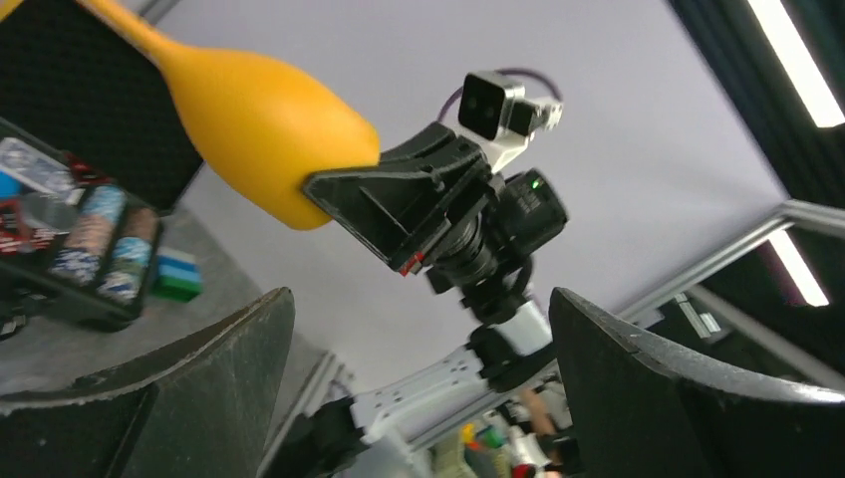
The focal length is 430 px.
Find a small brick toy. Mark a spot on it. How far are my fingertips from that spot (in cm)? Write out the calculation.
Where the fingertips would meet: at (423, 294), depth ≈ 14.9 cm
Small brick toy: at (177, 286), depth ≈ 65.2 cm
Ahead = object depth - fingertip depth = 65.2 - 14.9 = 50.3 cm
Right of the fingertips ≈ -38.1 cm
Down from the fingertips ≈ 5.1 cm
Straight-line distance = √(ahead² + right² + down²) = √(50.3² + (-38.1)² + 5.1²) = 63.3 cm
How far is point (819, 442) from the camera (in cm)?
5.0
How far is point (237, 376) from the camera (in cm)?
10.1
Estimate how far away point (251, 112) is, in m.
0.211
